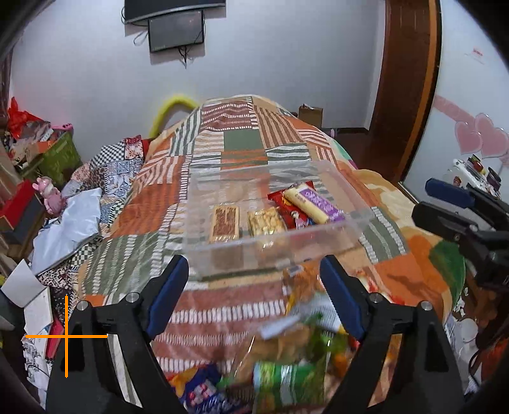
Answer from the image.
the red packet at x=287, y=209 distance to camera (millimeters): 313
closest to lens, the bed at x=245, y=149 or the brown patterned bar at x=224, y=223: brown patterned bar
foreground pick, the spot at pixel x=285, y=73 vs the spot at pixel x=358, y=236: spot at pixel x=358, y=236
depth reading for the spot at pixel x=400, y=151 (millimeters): 1578
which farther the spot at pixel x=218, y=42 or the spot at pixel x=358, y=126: spot at pixel x=358, y=126
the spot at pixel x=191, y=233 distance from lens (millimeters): 230
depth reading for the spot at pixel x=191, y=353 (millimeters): 175
